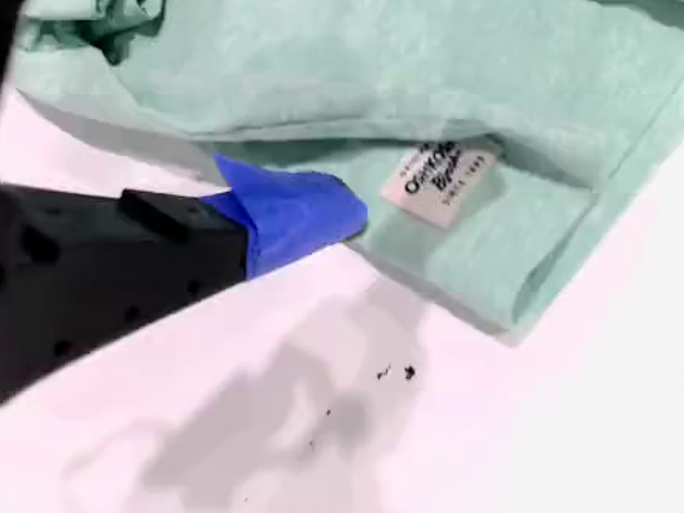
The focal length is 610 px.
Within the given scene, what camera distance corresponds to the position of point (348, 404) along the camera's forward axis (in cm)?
12.6

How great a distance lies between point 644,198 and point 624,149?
1.0cm

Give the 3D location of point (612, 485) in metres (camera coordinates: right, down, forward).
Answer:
(0.047, 0.040, 0.102)

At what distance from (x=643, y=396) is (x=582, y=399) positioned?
1.0 centimetres

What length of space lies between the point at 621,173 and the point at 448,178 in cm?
3.3

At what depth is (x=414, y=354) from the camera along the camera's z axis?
122 mm

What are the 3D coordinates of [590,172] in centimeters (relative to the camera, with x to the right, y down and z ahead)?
(4.7, -1.6, 11.0)

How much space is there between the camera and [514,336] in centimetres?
11.5

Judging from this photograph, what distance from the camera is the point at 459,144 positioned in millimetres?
122

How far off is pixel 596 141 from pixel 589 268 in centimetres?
2.4

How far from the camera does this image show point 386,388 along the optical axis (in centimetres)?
12.3

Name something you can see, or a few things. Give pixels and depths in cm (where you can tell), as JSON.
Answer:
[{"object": "tshirt", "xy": [510, 59]}, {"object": "white label", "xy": [443, 180], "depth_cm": 12.2}]

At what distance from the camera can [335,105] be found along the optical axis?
12.5 cm

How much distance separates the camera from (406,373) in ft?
0.40

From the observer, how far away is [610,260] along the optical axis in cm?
11.0
